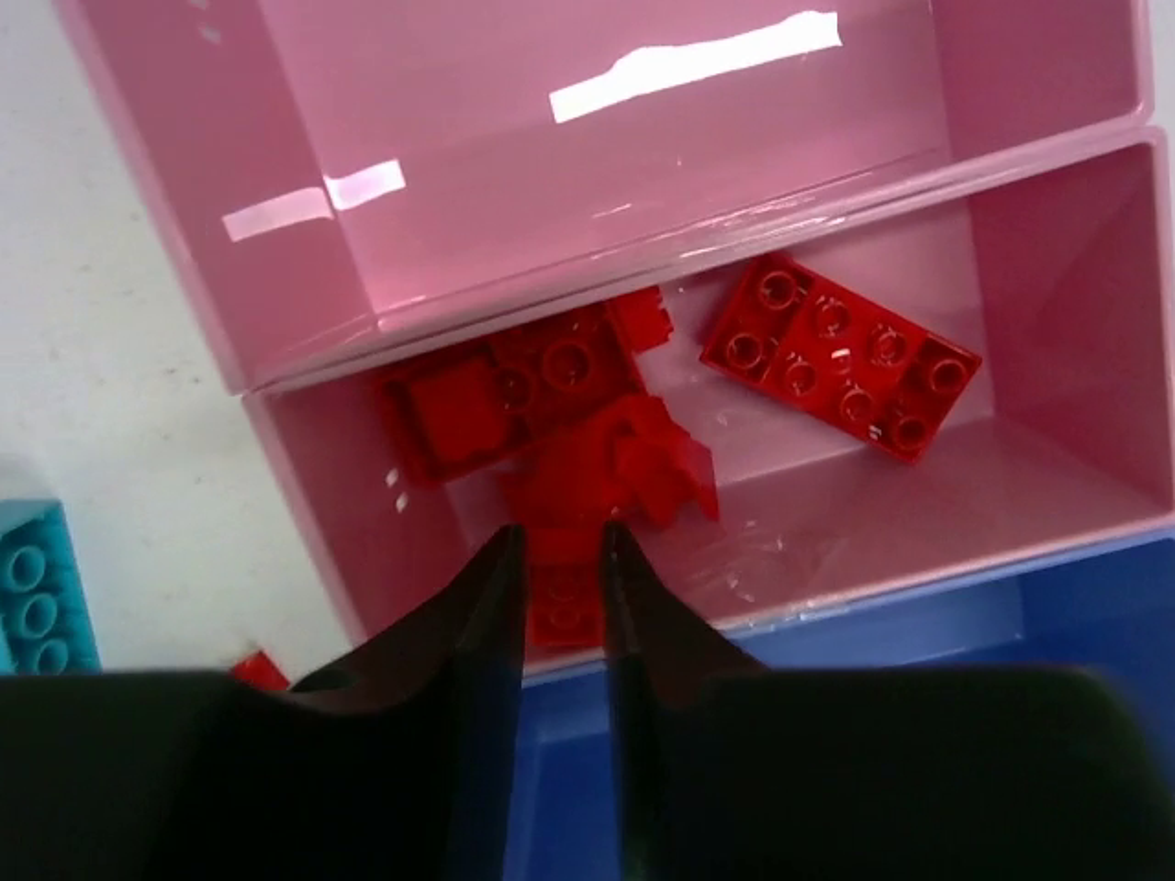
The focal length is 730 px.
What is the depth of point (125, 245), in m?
0.199
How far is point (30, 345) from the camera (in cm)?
20.9
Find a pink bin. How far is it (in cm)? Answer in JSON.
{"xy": [386, 182], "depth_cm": 19.0}
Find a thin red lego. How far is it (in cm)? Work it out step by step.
Position in the image: (797, 338)
Opposite edges: (729, 302), (947, 413)
Span in the image = sqrt((947 - 729)**2 + (413 - 302)**2) = 245 px
Physical span ~ 6.2 cm
Depth = focal length * physical span / span in the image = 730 * 6.2 / 245 = 18.5 cm
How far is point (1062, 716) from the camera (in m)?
0.032
